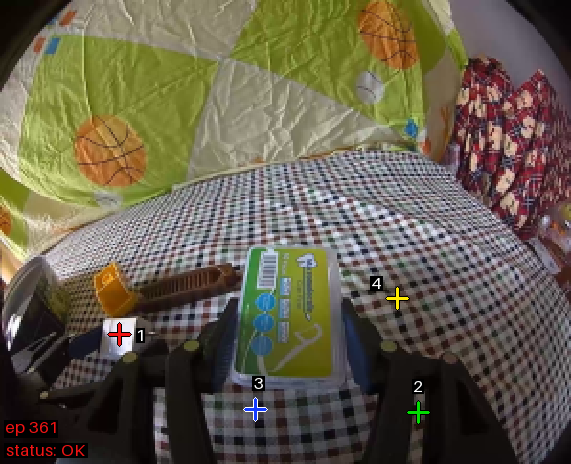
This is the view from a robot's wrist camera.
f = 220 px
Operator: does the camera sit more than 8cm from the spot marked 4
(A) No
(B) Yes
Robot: B
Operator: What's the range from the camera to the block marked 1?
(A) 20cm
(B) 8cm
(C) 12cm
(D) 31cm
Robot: C
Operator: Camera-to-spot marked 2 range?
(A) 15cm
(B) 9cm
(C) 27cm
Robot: B
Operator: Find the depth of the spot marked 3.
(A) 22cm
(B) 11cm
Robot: B
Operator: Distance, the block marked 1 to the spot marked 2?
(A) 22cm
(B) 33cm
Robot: A
